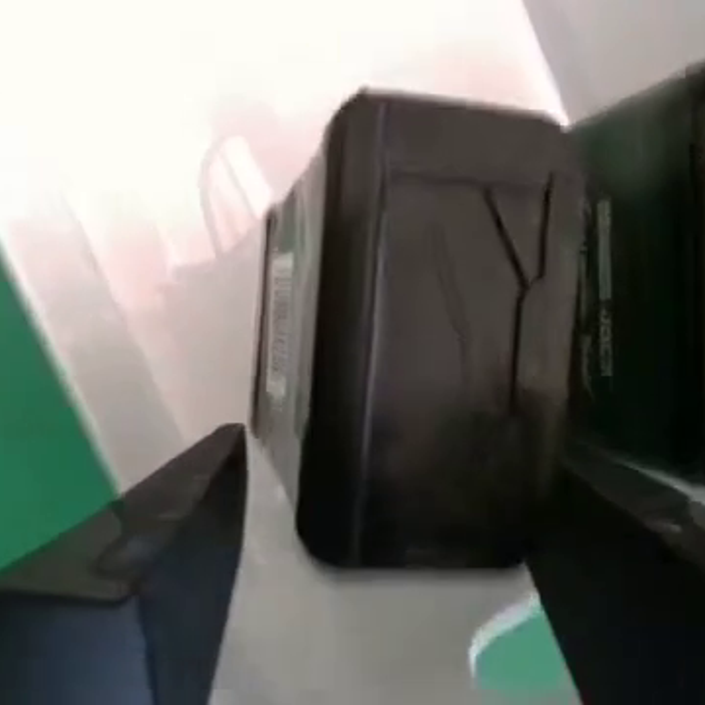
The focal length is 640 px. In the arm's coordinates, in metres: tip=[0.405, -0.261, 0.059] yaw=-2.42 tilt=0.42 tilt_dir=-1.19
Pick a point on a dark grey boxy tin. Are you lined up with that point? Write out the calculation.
Dark grey boxy tin: at (427, 324)
Spot straight below the gripper: (372, 462)
Gap right in the image ≈ -0.003 m
Gap up in the image ≈ 0.021 m
Image right, in the arm's axes = (cos(yaw), sin(yaw)) = (cos(-2.42), sin(-2.42)) = (-0.751, -0.661)
Image up, in the arm's axes = (-sin(yaw), cos(yaw)) = (0.661, -0.751)
Move = gap right × image right + gap up × image up = -0.003 × (-0.751, -0.661) + 0.021 × (0.661, -0.751) = (0.016, -0.014) m
Target = tip + move = (0.405, -0.261) + (0.016, -0.014) = (0.421, -0.275) m
Length of the move = √(0.016² + (-0.014)²) = 0.021 m
Lined up (within 0.02 m)? 0.021 ≥ 0.02, so no
